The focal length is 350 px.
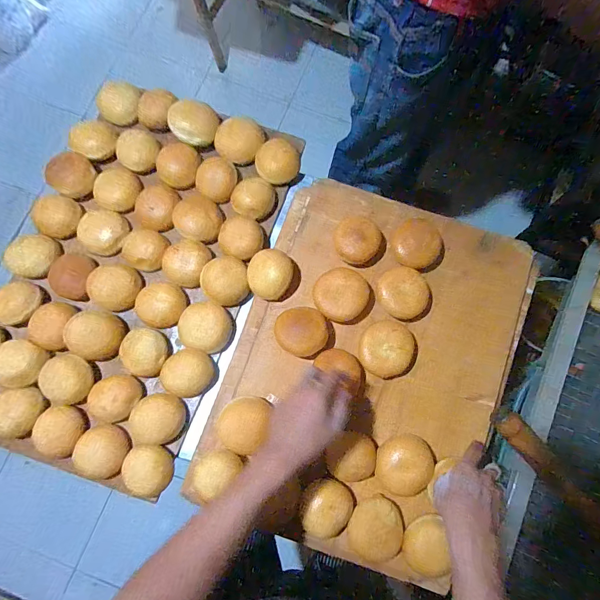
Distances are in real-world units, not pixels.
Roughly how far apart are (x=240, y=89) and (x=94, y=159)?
130.6cm

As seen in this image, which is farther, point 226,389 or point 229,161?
point 229,161

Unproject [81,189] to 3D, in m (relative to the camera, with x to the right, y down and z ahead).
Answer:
(-0.401, -0.199, 0.723)

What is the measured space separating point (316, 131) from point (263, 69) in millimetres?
342

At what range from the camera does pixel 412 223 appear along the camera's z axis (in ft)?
2.058

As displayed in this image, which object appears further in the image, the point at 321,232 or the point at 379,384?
the point at 321,232

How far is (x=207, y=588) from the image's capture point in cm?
33.0

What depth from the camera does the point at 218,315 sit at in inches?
24.98

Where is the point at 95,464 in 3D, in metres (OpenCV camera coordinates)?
(-0.329, 0.270, 0.581)

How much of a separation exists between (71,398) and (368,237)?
57.2 cm

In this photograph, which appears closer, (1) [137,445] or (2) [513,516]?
(2) [513,516]

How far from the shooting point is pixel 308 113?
183.4 cm

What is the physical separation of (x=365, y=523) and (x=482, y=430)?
0.801 feet

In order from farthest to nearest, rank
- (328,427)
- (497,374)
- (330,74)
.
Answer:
(330,74) → (497,374) → (328,427)

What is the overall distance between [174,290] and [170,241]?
9.4 cm

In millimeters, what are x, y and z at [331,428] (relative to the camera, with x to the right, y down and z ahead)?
(41, 166, 438)

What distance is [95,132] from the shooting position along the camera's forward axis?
0.764 meters

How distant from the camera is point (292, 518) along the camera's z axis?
0.505m

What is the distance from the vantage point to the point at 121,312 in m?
0.673

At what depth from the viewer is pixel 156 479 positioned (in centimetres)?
59.0

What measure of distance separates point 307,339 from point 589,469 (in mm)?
510

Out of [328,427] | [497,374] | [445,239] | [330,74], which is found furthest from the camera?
[330,74]

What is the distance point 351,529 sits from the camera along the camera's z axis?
1.668 feet
